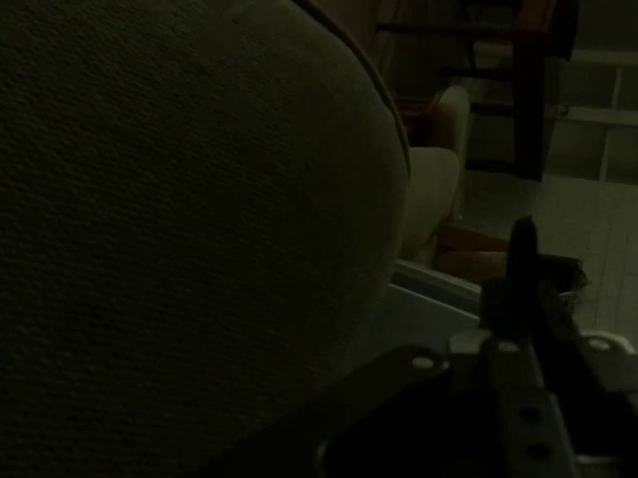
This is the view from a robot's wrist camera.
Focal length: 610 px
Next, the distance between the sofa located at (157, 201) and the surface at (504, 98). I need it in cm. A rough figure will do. ~260 centimetres.
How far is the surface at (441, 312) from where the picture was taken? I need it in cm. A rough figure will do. ~47 centimetres.
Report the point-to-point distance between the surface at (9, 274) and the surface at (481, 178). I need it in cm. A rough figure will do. ~241 centimetres.
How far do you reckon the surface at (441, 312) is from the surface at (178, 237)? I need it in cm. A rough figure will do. ~29 centimetres.
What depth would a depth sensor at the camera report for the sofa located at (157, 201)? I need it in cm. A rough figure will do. ~23 centimetres.
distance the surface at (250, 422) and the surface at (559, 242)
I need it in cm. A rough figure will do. ~214 centimetres.
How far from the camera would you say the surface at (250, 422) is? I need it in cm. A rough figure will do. ~23 centimetres.
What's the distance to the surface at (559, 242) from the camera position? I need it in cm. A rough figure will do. ~217 centimetres.
